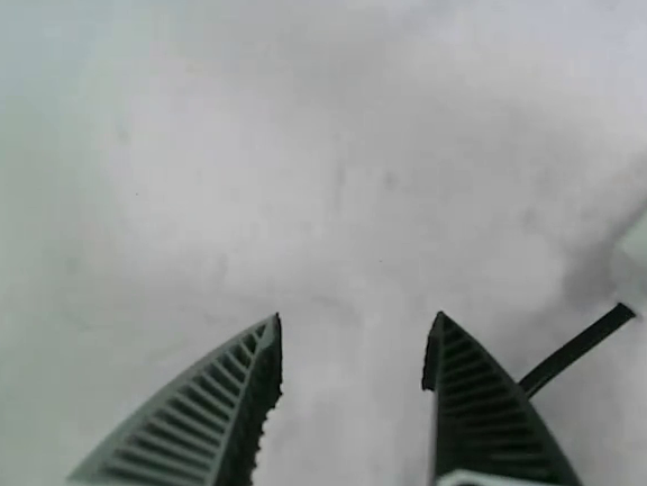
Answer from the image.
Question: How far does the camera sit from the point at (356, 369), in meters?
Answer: Close to 0.160 m.

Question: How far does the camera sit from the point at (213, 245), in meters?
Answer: Looks like 0.167 m.

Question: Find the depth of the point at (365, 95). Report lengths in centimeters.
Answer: It's 16.9 cm away.

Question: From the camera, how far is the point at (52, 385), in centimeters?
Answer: Close to 16.5 cm.

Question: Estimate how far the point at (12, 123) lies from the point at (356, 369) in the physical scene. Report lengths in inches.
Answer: About 5.8 in apart.

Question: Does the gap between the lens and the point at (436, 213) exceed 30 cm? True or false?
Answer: false

